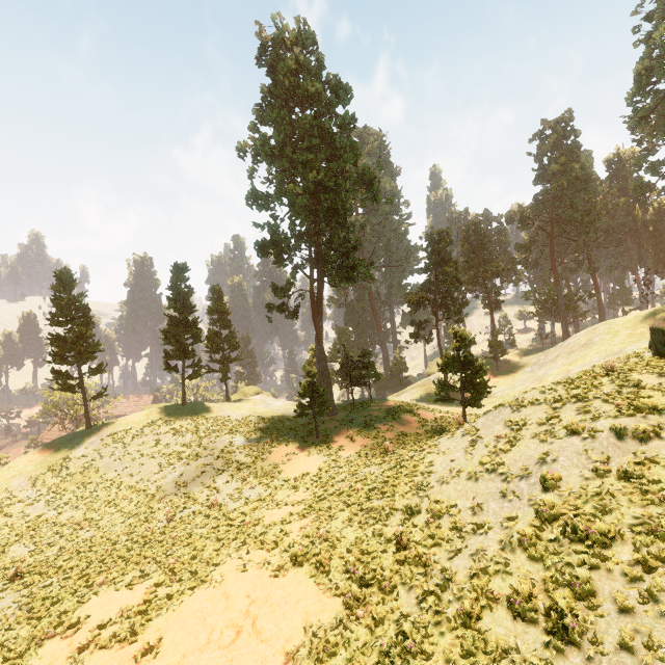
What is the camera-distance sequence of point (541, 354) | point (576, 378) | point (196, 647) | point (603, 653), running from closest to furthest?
point (603, 653)
point (196, 647)
point (576, 378)
point (541, 354)

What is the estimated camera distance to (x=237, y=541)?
588 inches

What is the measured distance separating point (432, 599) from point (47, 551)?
2328cm

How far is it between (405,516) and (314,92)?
3811cm

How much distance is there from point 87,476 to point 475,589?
104 ft

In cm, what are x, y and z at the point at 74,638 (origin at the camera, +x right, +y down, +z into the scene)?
(-860, 1020, 1108)

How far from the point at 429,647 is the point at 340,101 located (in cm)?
4111

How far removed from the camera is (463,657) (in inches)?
283

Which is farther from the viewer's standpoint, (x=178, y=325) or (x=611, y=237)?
(x=611, y=237)

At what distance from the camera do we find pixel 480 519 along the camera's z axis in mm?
11102

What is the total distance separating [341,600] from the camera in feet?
33.9

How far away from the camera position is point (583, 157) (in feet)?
167

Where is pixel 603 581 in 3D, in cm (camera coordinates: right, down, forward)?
(571, 525, 702)

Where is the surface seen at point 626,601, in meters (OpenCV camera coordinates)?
(5.59, 5.12, 6.33)

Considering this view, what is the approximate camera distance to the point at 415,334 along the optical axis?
149 ft

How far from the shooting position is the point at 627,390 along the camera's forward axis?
12.4 m

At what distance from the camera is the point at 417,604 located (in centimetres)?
888

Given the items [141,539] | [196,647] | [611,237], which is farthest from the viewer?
[611,237]

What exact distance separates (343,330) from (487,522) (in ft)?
175

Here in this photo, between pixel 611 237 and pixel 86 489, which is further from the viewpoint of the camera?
pixel 611 237

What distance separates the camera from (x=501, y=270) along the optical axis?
2000 inches

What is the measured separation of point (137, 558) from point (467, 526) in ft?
49.5

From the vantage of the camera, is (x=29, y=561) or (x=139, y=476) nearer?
(x=29, y=561)
